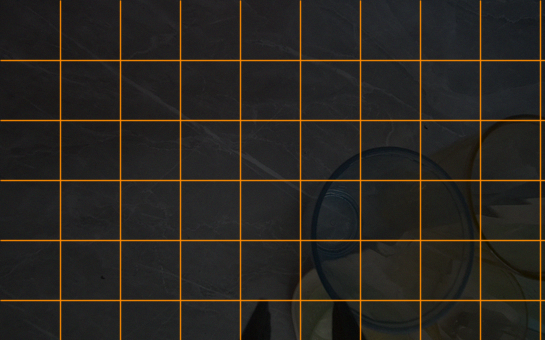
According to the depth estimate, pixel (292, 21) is 11.4 in from the camera.
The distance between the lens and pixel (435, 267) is 5.3 in.
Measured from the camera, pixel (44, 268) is 10.2 in away.
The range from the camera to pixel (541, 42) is 11.4 in.
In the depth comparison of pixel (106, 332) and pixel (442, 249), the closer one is pixel (442, 249).
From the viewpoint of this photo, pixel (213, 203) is 10.5 in away.
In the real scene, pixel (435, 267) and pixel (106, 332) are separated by 10.7 in, point to point.
